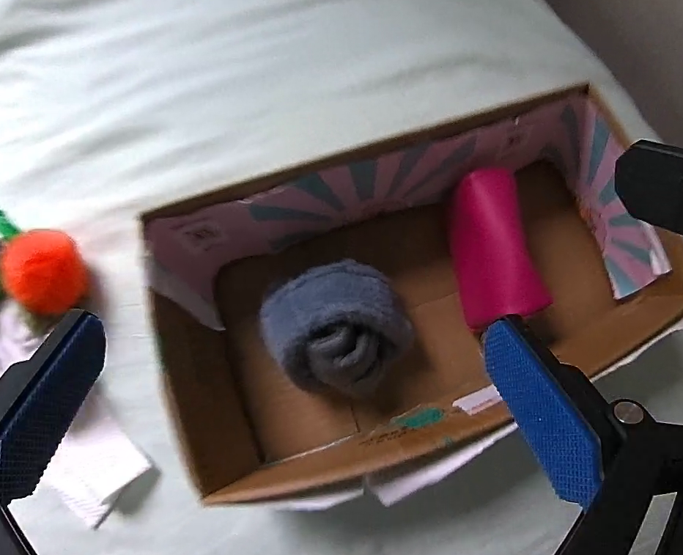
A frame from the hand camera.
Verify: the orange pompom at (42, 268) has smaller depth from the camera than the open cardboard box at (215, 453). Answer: No
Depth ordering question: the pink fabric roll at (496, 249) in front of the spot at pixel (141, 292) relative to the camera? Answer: Yes
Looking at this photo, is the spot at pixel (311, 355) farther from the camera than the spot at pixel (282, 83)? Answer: No
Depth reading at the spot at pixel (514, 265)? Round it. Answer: Approx. 10 inches
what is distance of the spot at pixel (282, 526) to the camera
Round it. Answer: Approx. 11 inches
